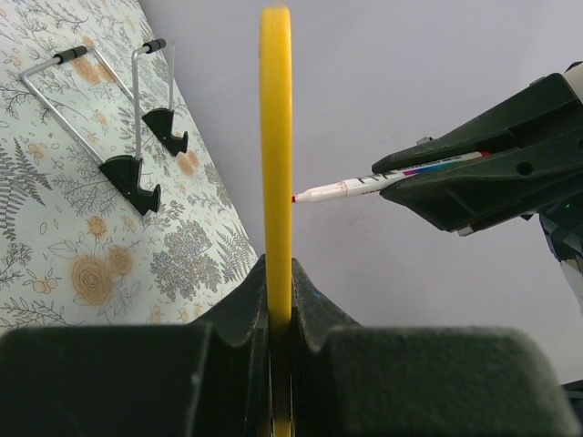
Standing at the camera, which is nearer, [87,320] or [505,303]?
[87,320]

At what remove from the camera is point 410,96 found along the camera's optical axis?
23.88 inches

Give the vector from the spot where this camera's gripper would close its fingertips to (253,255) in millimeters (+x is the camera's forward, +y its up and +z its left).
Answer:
(503, -43, 54)

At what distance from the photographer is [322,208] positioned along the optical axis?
670 millimetres

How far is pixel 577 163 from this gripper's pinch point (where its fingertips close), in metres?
0.17

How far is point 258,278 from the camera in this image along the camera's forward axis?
11.9 centimetres

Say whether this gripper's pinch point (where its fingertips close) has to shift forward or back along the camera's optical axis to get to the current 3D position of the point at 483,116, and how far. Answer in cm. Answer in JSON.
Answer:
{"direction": "forward", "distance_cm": 6.4}

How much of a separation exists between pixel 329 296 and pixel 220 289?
27.4cm

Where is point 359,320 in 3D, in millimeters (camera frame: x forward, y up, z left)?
(697, -193, -147)

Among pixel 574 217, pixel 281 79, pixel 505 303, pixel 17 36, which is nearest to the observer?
pixel 281 79

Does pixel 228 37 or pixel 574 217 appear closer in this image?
pixel 574 217

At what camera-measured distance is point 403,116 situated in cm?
61.4

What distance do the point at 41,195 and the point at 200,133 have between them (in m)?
0.43

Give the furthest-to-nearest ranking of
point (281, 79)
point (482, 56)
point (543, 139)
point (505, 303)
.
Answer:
point (505, 303), point (482, 56), point (543, 139), point (281, 79)

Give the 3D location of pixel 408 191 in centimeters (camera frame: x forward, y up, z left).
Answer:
(20.1, 1.7, -7.0)

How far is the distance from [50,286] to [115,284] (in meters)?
0.06

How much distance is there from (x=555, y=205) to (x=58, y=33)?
534 millimetres

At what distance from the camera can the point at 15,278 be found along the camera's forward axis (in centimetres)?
24.6

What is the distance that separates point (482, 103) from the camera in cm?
58.4

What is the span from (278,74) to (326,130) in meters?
0.60

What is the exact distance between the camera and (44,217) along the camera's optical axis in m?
0.29

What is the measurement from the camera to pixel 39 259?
0.879 ft

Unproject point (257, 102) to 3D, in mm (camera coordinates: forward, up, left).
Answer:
(667, 223, 50)

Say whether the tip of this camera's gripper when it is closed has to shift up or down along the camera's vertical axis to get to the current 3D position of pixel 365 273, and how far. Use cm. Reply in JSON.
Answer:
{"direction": "down", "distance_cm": 8.0}

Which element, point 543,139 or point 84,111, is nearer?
point 543,139

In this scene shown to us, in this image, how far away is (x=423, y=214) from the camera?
22.8 centimetres

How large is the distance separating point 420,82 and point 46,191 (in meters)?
0.57
